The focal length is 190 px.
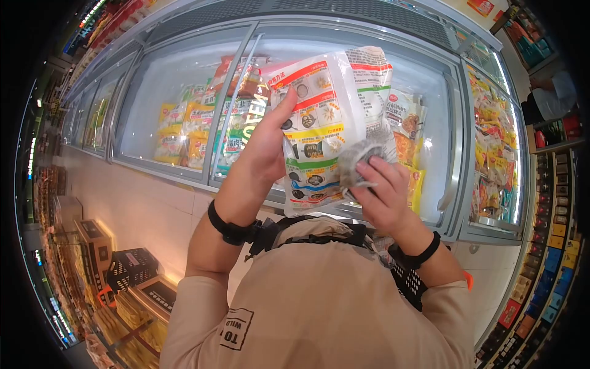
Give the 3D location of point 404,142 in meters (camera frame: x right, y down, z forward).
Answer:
(0.474, -0.221, 0.769)

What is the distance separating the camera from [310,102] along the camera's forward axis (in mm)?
215

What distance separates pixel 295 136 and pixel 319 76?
8.1cm

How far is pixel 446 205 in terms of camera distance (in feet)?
1.553

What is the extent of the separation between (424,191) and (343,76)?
2.174 ft

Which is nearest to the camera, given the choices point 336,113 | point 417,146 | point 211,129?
point 336,113

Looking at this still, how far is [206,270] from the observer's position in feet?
0.877

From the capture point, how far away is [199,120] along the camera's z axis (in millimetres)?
809

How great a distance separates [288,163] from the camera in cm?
25.2

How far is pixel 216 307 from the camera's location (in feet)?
0.676

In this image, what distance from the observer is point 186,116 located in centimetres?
79.2

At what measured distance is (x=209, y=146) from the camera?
0.533 metres

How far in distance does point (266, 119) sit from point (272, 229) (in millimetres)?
169

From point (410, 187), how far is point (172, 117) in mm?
1196

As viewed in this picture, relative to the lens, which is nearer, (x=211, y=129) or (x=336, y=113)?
(x=336, y=113)

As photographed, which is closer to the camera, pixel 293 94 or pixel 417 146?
pixel 293 94

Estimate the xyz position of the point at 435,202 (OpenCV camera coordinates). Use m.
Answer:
(0.474, 0.043, 0.555)

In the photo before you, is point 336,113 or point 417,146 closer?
point 336,113

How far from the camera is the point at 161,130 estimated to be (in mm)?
772

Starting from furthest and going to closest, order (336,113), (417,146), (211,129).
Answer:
1. (417,146)
2. (211,129)
3. (336,113)

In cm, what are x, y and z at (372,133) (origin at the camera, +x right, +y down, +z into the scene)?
(9.0, -7.2, 22.3)

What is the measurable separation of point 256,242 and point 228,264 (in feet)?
0.223

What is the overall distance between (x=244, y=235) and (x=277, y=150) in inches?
5.55
